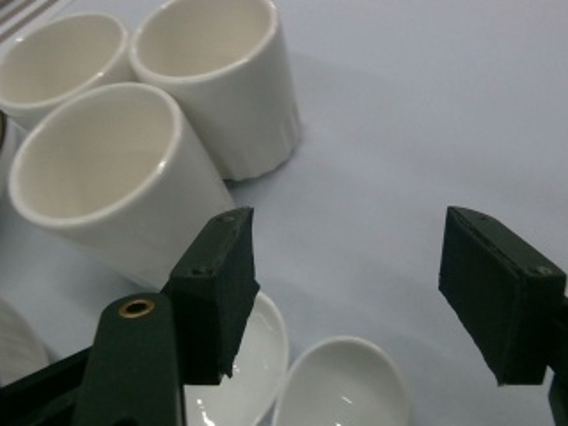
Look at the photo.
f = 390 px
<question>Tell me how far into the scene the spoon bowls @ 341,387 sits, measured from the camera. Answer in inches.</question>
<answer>That's 5.2 inches.</answer>
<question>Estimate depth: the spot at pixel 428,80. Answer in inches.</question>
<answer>Maybe 8.4 inches.</answer>
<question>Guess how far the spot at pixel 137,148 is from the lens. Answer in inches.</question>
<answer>About 6.8 inches.</answer>
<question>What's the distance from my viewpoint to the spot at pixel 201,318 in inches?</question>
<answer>Depth: 2.8 inches.</answer>
